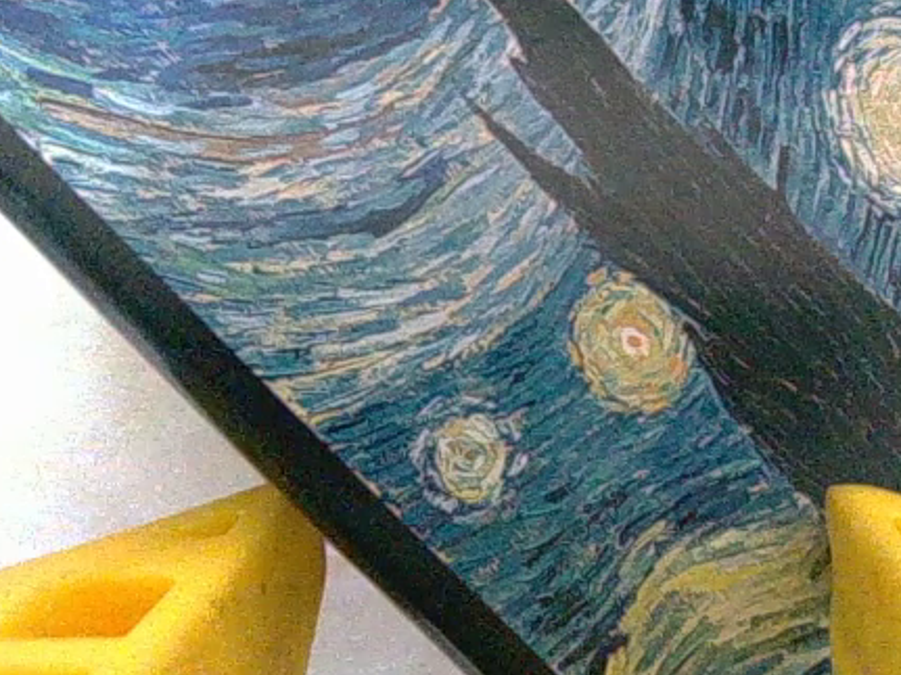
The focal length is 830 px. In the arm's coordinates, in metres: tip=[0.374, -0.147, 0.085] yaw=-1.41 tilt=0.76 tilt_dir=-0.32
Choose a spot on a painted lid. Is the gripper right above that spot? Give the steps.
Painted lid: at (738, 141)
Spot straight below the gripper: (564, 530)
Offset right in the image ≈ 0.015 m
Offset up in the image ≈ 0.044 m
Image right, in the arm's axes = (cos(yaw), sin(yaw)) = (cos(-1.41), sin(-1.41)) = (0.160, -0.987)
Image up, in the arm's axes = (-sin(yaw), cos(yaw)) = (0.987, 0.160)
Move = offset right * image right + offset up * image up = 0.015 * (0.160, -0.987) + 0.044 * (0.987, 0.160) = (0.046, -0.008) m
Goal = tip + move = (0.374, -0.147) + (0.046, -0.008) = (0.420, -0.155) m
Length of the move = sqrt(0.046^2 + (-0.008)^2) = 0.047 m
Lined up (within 0.02 m)? 0.047 >= 0.02, so no
